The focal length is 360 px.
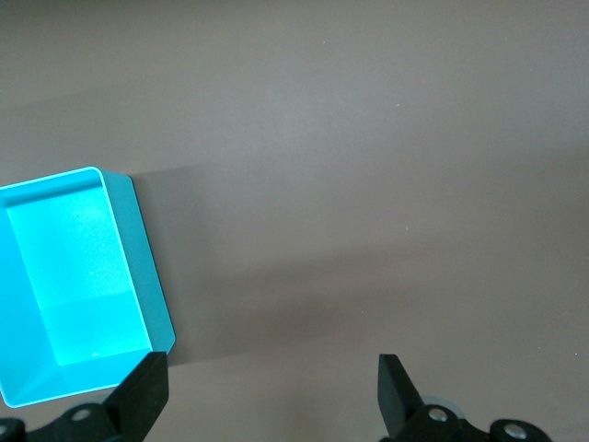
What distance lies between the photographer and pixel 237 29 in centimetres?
55.3

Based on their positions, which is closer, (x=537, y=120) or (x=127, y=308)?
(x=537, y=120)

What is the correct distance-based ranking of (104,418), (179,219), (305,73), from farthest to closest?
(179,219) → (305,73) → (104,418)

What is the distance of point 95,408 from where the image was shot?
10.7cm

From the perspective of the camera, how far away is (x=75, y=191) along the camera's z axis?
60.1 cm

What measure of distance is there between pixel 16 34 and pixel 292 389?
74.2 centimetres

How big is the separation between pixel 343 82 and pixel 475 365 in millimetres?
530

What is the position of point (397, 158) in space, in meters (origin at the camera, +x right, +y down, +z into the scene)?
(0.161, -0.107, 0.575)

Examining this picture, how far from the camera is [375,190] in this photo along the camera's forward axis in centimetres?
58.2

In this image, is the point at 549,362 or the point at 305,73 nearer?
the point at 305,73

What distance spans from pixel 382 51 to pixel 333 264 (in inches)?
13.72

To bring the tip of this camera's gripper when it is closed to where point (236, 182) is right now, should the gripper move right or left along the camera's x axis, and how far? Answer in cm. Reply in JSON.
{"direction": "left", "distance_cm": 8.9}

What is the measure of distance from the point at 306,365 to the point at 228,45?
21.55 inches

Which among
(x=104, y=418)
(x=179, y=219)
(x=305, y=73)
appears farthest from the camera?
(x=179, y=219)

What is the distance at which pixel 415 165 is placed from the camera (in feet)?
1.887

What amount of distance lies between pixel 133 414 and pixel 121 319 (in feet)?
1.903

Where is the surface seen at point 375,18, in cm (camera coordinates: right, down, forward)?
(12.0, -31.8, 54.6)

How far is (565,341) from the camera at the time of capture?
61.0 cm

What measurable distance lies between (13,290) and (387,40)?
73.1cm

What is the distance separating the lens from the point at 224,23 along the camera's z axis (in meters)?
0.552

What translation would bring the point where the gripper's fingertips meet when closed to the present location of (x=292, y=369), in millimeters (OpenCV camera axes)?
(1, 194, 465)

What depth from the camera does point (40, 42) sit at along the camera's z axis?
563mm

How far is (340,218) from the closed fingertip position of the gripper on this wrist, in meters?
0.440

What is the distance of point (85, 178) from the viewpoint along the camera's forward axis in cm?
54.9

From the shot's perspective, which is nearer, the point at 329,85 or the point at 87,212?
the point at 329,85

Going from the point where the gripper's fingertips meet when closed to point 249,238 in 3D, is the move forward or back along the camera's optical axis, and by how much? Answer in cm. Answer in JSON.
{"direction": "forward", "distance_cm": 43.5}

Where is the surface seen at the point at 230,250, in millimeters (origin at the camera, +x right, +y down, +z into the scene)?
(-113, 44, 603)
